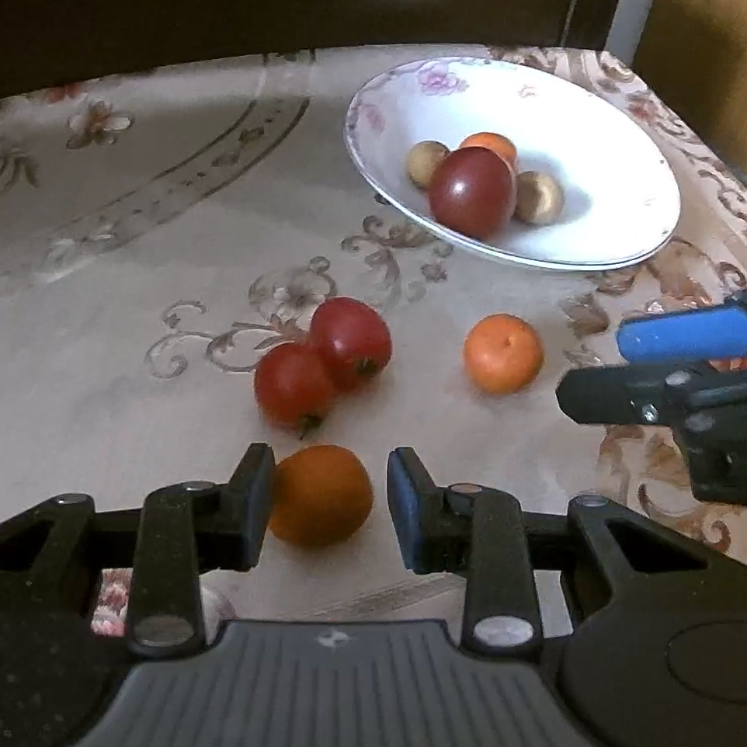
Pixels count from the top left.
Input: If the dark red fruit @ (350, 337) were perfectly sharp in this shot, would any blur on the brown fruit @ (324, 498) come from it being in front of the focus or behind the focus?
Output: in front of the focus
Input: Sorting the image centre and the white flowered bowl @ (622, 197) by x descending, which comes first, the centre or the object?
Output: the object
